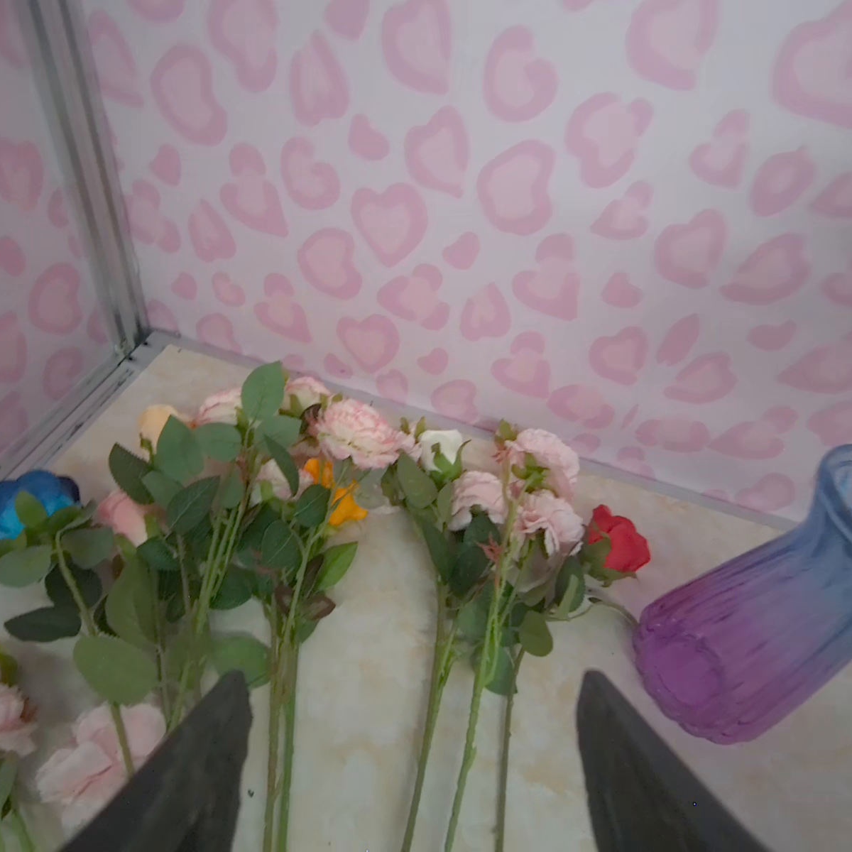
Please say which way the small red rose must be moved horizontally for it to be centred in this photo. Left.
Toward which side of the frame must the small red rose be moved to get to the orange bloom? Say left or right. Left.
